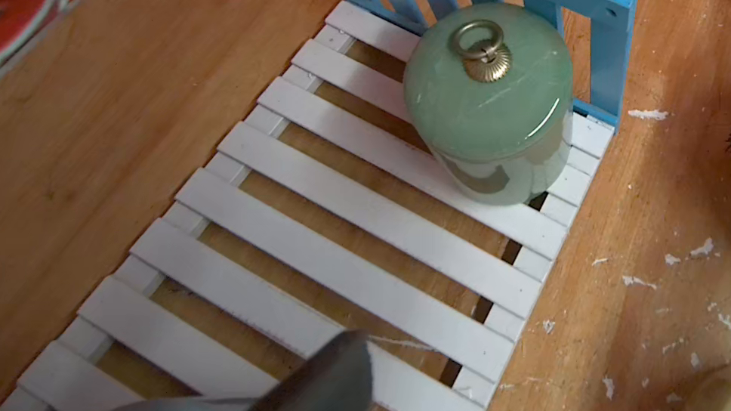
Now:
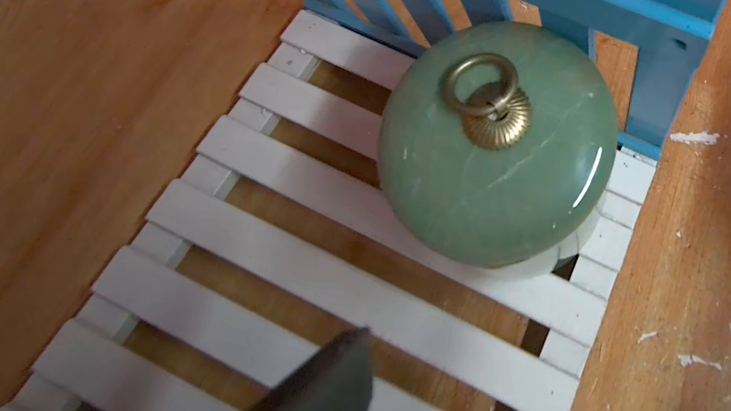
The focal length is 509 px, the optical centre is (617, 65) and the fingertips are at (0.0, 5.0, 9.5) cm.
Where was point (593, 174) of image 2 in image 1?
[555, 106]
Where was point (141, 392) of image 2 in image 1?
[210, 272]
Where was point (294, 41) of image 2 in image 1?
[335, 24]
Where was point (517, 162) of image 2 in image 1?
[500, 91]
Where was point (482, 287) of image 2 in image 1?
[472, 211]
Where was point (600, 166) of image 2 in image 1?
[561, 102]
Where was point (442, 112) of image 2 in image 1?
[450, 57]
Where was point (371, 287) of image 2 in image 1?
[387, 207]
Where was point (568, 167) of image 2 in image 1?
[536, 97]
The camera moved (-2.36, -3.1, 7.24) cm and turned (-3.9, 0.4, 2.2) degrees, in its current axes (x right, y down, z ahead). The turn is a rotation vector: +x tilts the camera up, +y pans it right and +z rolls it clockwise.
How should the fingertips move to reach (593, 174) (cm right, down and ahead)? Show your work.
Same point in image 1: (555, 106)
Lens distortion: small
Without the rotation = (555, 106) rotated by (3.9, -0.4, -2.2) degrees = (553, 74)
Disparity in y = 74 − 174 = -100 px
Pixels from centre = 74 − 65 = 9 px
Depth = (focal length × move down − pixels from centre × move ahead) ÷ disparity = (509 × (-3.1) − 9 × 7.24) ÷ (-100) = (-1577.9 − 65.16) ÷ (-100) = -1643.06 ÷ (-100) = 16.4 cm
Right of the camera ≈ -0.8 cm
Down from the camera ≈ 3.3 cm
From the fingertips = (right, down, depth) − fingertips = (-0.8, 3.3, 16.4) − (0.0, 5.0, 9.5) = (-0.8, -1.7, 6.9) cm
Between the fingers? no
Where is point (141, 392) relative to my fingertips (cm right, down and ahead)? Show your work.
Same point in image 1: (210, 272)
Lens distortion: small
Without the rotation = (210, 272) rotated by (3.9, -0.4, -2.2) degrees = (222, 249)
Disparity in y = 249 − 392 = -143 px
Pixels from centre = 249 − 65 = 184 px
Depth = (focal length × move down − pixels from centre × move ahead) ÷ disparity = (509 × (-3.1) − 184 × 7.24) ÷ (-143) = (-1577.9 − 1332.16) ÷ (-143) = -2910.06 ÷ (-143) = 20.4 cm
Right of the camera ≈ -19.2 cm
Down from the camera ≈ 12.4 cm
From the fingertips = (right, down, depth) − fingertips = (-19.2, 12.4, 20.4) − (0.0, 5.0, 9.5) = (-19.2, 7.4, 10.9) cm
Between the fingers? no
